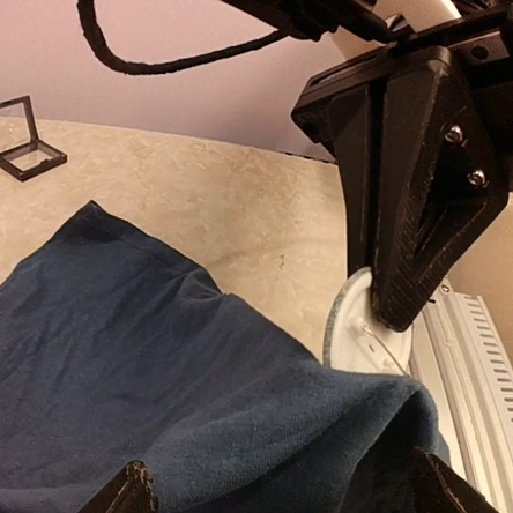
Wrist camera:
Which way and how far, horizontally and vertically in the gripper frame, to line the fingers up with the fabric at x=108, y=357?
To line the gripper up with the fabric at x=108, y=357 in its own frame, it should move 11.8cm left and 7.8cm down.

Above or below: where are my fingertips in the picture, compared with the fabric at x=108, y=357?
The fingertips appear below the fabric at x=108, y=357 in the picture.

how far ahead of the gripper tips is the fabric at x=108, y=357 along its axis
15.1cm along the approach axis.

